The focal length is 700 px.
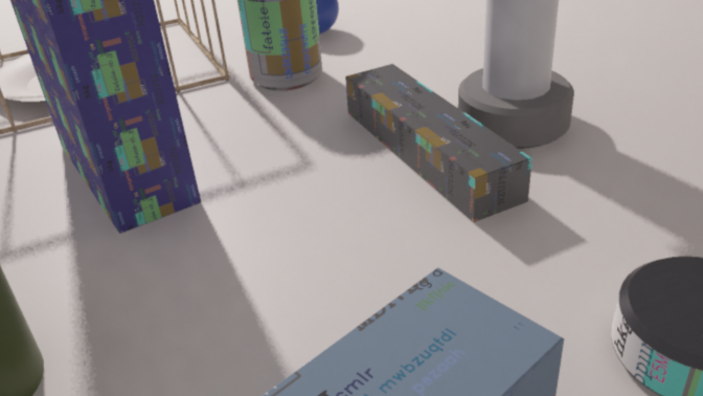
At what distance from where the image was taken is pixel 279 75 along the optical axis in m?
0.656

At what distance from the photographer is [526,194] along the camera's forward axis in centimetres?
48.7

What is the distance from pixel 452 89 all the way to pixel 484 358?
417 mm

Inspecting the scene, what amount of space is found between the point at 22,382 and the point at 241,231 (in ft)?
0.554

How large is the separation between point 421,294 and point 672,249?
0.730 feet

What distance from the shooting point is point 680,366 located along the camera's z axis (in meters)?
0.325

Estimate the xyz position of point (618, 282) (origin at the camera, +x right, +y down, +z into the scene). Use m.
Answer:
(0.162, 0.051, 0.417)

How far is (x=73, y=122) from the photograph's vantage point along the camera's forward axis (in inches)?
18.99

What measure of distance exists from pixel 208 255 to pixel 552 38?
0.990 ft

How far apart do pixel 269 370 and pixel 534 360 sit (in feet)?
0.542

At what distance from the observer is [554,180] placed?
1.682 ft

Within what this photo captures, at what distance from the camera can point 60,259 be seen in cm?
47.6

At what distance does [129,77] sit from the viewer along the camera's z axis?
1.471 feet

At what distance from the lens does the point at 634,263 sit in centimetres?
43.0

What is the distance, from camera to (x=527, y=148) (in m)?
0.553

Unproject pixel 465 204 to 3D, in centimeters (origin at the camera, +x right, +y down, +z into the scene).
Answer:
(7.8, 0.5, 47.9)

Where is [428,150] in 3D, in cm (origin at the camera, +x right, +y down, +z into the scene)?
(5.5, -3.4, 50.4)
